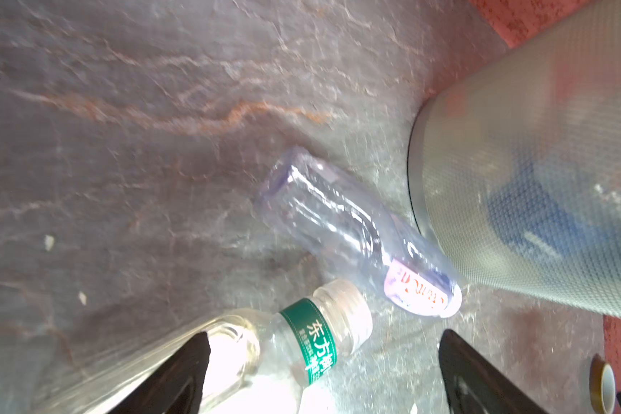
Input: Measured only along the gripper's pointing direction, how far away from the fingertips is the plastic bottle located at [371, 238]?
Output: around 6.3 cm
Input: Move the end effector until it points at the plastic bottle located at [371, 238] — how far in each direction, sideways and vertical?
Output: right 3.0 cm, up 0.5 cm
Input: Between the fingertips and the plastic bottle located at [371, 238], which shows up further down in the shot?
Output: the fingertips
